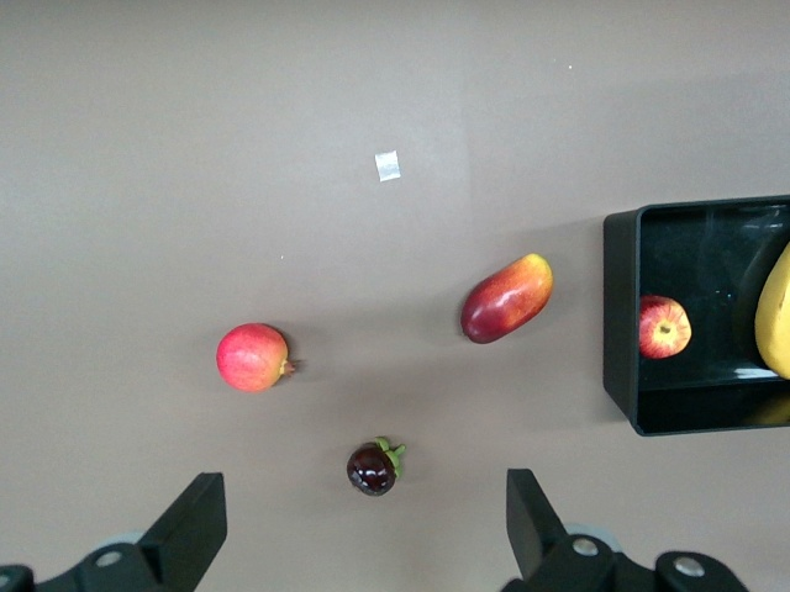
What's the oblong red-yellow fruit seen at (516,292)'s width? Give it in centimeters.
~6.2 centimetres
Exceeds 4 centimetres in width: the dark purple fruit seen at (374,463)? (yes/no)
Yes
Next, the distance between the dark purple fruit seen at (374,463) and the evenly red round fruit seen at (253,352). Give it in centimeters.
~19.0 centimetres
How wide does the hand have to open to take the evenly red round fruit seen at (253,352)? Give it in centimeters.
~7.7 centimetres
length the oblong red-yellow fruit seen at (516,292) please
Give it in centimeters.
~11.4 centimetres
